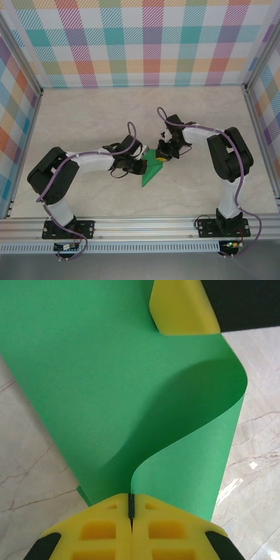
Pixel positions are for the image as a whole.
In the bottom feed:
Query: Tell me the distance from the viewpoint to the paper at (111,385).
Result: 9.9 cm from the camera.
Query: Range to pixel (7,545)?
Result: Estimated at 8.5 cm.
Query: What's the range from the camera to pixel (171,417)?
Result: It's roughly 11.4 cm from the lens.
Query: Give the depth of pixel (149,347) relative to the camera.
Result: It's roughly 10.6 cm from the lens.
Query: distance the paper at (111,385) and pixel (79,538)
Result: My estimate is 6.0 cm.
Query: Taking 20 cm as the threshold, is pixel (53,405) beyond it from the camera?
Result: no
